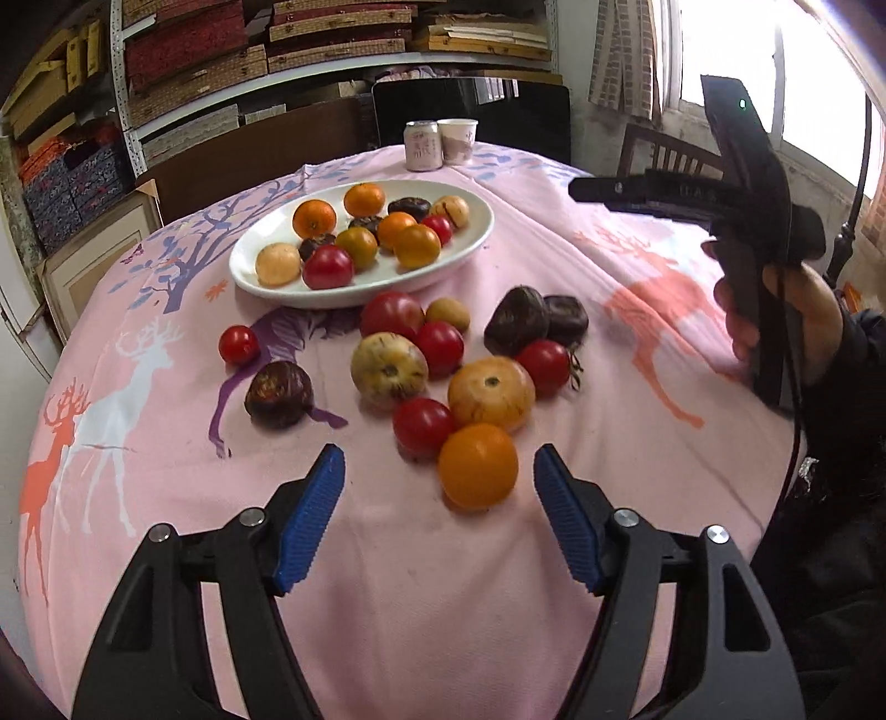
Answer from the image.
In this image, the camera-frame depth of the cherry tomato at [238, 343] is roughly 206 millimeters.
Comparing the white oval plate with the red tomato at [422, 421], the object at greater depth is the white oval plate.
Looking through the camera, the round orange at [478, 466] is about 133 millimeters away.
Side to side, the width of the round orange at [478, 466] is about 34 millimeters.
